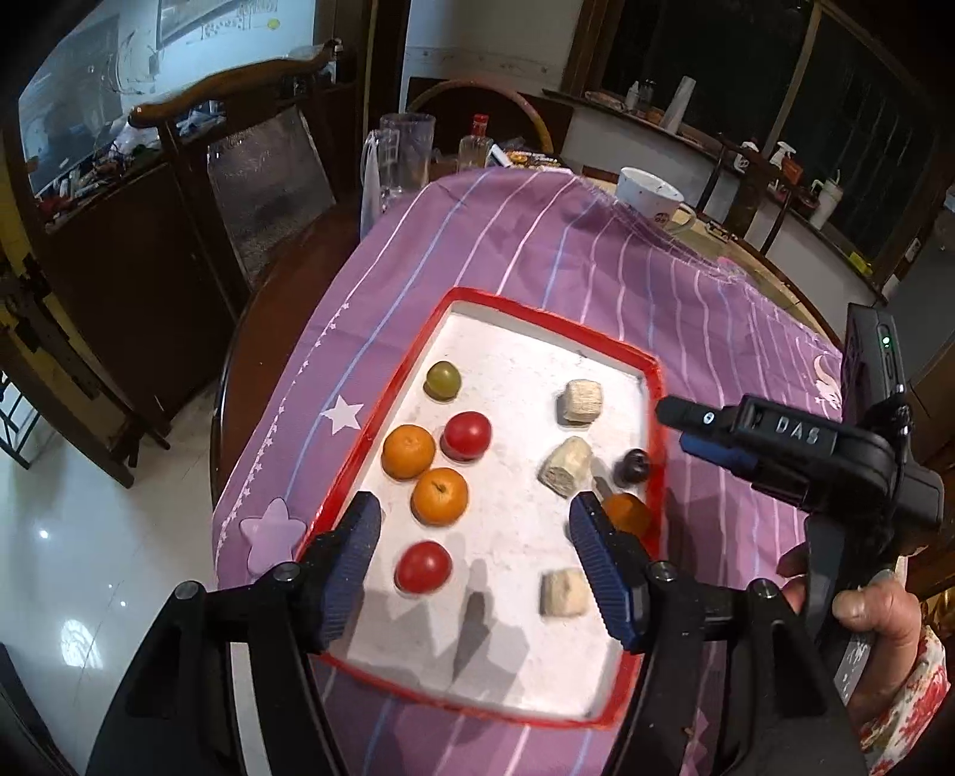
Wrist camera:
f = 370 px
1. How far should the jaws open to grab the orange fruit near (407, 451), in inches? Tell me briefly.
The orange fruit near (407, 451) is approximately 1.3 inches in width.
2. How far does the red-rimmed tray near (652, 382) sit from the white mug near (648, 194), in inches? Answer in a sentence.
The white mug near (648, 194) and the red-rimmed tray near (652, 382) sit about 11.7 inches from each other.
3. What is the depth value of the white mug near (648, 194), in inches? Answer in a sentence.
The camera is separated from the white mug near (648, 194) by 15.9 inches.
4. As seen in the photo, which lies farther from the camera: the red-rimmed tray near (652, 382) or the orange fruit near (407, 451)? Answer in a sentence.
Between the orange fruit near (407, 451) and the red-rimmed tray near (652, 382), the one that lies farther from the camera is the red-rimmed tray.
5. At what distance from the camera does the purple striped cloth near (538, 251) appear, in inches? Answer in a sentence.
In this image, the depth of the purple striped cloth near (538, 251) is roughly 14.9 inches.
